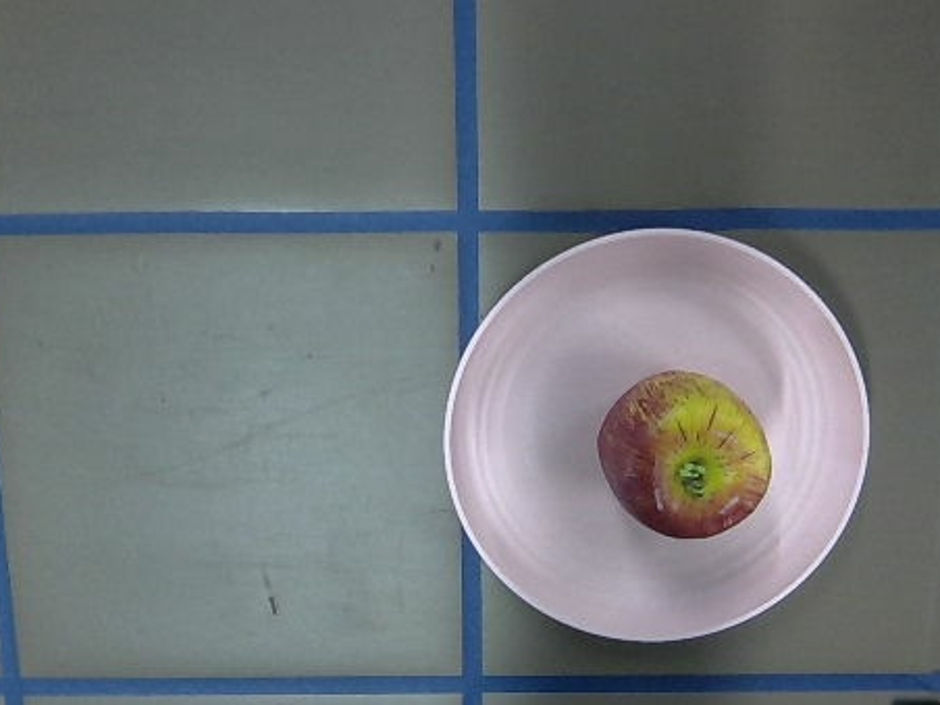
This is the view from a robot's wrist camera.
Should the operator aim the camera further left or right to push the apple out of the frame sooner?
left
If only the left half of the picture were blacked out, would the plate near (x=633, y=306) be mostly blacked out too?
no
Which way should the apple slide to reach the nearer side edge of the photo, right or left?
right
If a lid made to fit the apple were put over the plate near (x=633, y=306), would it be too small?
yes
Held at the same distance in front of a wrist camera, which would block less of the view, the plate near (x=633, y=306) or the apple?
the apple
If the camera rolled a half turn around its lens axis, which side of the image would the plate near (x=633, y=306) be on, left or right?
left
